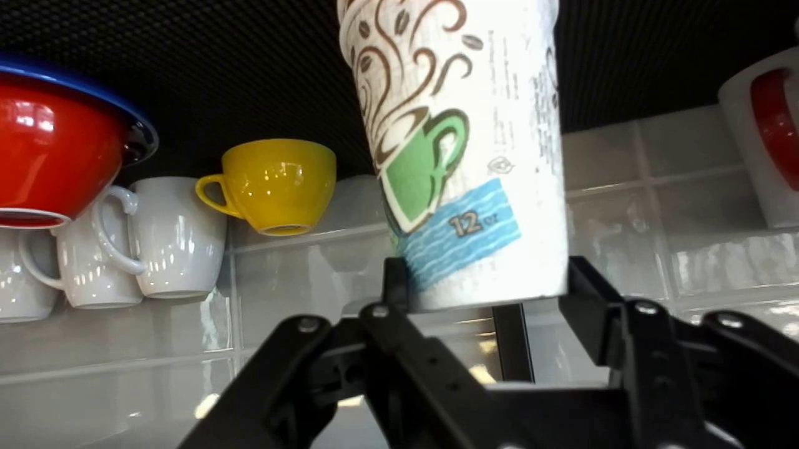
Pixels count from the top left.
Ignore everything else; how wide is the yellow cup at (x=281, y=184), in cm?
Probably around 8.9 cm.
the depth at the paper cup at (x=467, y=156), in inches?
Estimated at 5.5 in.
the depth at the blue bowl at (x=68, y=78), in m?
I'd say 0.205 m.
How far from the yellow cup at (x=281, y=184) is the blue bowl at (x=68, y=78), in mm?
My estimate is 160 mm.
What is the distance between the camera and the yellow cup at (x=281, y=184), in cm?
35.0 cm, roughly.
